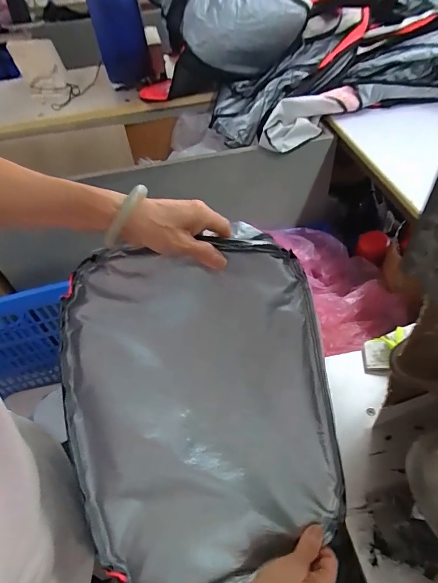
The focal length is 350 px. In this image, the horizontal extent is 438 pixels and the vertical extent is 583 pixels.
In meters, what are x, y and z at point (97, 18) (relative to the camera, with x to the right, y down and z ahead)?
(-0.403, -0.891, 1.350)

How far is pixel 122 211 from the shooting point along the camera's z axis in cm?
35.4

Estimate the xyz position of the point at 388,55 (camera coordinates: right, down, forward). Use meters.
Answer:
(0.512, -0.690, 1.160)

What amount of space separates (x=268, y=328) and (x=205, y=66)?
3.588ft

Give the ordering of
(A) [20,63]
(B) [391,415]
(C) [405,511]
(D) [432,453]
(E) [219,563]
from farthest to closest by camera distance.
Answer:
(A) [20,63] > (B) [391,415] > (C) [405,511] > (D) [432,453] > (E) [219,563]

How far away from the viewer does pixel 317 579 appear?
0.31 metres

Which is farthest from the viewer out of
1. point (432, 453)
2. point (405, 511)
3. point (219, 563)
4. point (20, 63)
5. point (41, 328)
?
point (20, 63)

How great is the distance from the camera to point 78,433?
14.21 inches

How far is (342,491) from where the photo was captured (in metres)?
0.37

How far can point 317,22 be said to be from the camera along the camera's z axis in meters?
1.32

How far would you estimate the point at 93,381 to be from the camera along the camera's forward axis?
0.37 meters

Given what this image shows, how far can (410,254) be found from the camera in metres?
0.30

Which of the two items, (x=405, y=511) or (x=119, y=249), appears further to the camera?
(x=405, y=511)

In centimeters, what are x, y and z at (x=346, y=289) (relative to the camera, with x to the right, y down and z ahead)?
(40.6, 0.4, 112.6)

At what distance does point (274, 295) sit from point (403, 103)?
3.686 feet

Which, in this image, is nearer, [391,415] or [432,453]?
[432,453]

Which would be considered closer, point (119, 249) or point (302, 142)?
point (119, 249)

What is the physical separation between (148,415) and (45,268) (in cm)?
104.1

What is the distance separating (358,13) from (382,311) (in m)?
0.94

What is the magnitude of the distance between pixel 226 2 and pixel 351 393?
1.13 metres

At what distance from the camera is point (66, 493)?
0.41 meters

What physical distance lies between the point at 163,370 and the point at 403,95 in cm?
124.2

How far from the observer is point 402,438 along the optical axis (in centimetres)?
55.5
